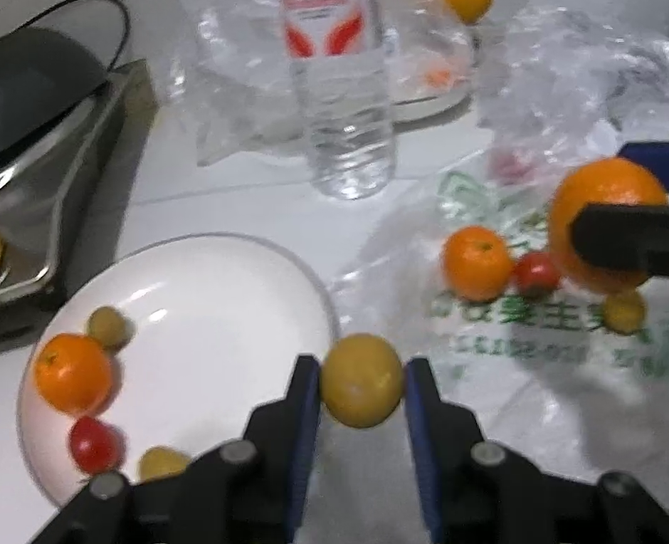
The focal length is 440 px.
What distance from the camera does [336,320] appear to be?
19.8 cm

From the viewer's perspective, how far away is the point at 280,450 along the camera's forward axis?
82 mm

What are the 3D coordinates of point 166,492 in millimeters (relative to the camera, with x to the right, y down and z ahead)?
(-32, 42, 71)

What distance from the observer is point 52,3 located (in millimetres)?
422

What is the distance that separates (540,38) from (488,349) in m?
0.209

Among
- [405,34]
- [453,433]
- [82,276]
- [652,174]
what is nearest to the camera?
[453,433]

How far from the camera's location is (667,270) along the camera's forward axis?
81 mm

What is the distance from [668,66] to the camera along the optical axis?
0.693 ft

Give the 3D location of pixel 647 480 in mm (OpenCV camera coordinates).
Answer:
(135, 93, 138)

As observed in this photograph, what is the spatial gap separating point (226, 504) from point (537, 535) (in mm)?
51

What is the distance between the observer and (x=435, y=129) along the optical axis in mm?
385

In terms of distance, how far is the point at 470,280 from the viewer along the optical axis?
0.707 feet

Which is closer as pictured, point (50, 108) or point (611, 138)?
point (611, 138)

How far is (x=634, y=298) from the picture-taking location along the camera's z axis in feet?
0.616

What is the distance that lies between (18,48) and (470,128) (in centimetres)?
45.8

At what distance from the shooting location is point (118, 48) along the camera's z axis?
490mm

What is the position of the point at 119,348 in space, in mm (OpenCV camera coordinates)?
(-126, 45, 231)

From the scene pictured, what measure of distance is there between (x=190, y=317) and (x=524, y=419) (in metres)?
0.187

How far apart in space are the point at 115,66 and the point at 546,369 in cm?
62.0

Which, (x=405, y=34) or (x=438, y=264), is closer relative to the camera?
(x=438, y=264)

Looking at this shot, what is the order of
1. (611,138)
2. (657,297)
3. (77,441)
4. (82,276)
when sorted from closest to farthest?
1. (77,441)
2. (657,297)
3. (611,138)
4. (82,276)

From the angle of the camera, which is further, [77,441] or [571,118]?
[571,118]

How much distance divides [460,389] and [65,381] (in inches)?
7.57
